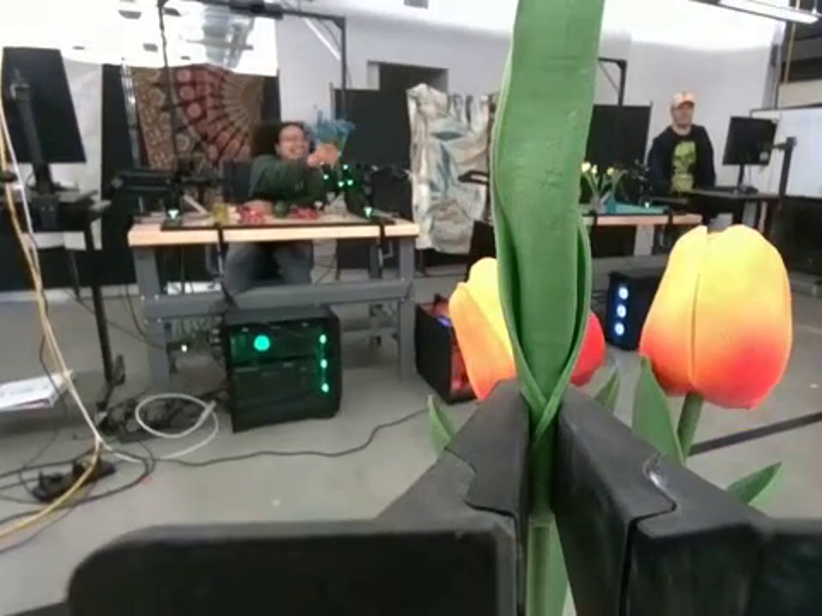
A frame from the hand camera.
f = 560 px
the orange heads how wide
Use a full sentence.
To fit around the orange heads, the fingers should spread 1.3 in.
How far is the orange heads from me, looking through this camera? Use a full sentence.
The distance from the camera to the orange heads is 4.9 in.
